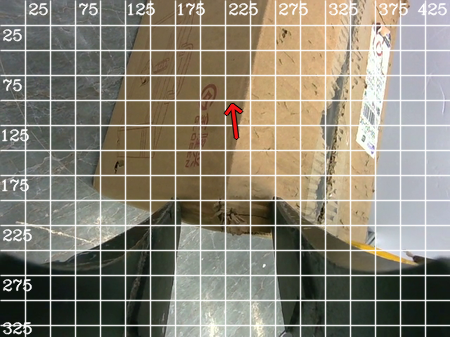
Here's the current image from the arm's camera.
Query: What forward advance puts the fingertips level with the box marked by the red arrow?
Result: 0.029 m
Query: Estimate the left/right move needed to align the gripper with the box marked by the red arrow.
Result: right: 0.004 m
